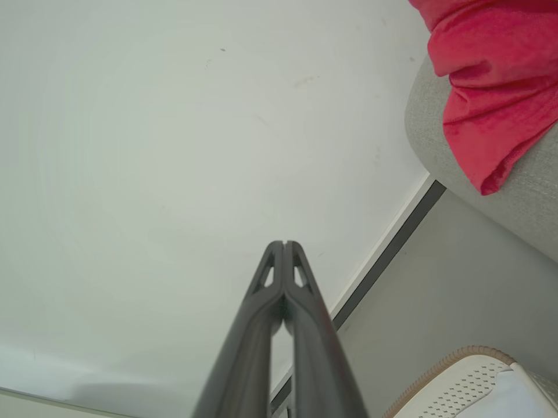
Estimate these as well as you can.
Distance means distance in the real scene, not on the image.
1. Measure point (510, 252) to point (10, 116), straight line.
Just about 101.8cm.
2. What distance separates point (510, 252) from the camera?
I'd say 49.9cm.
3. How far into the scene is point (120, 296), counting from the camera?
It's roughly 77.1cm from the lens.
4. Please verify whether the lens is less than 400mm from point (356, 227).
nope
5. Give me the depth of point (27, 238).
Somewhere near 68.8cm.
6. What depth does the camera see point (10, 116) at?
About 57.8cm.
